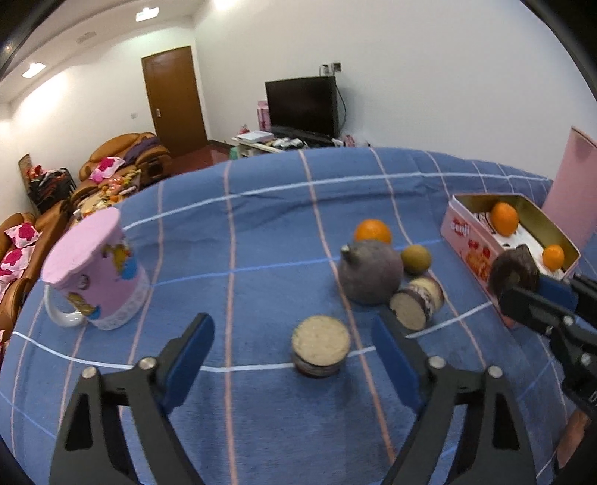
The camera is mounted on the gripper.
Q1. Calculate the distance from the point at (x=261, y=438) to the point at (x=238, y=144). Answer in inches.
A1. about 93.1 in

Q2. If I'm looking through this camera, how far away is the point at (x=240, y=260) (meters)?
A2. about 0.213 m

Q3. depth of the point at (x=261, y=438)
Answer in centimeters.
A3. about 10.1 cm

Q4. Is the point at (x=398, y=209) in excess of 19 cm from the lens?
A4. yep

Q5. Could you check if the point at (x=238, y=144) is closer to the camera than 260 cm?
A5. yep

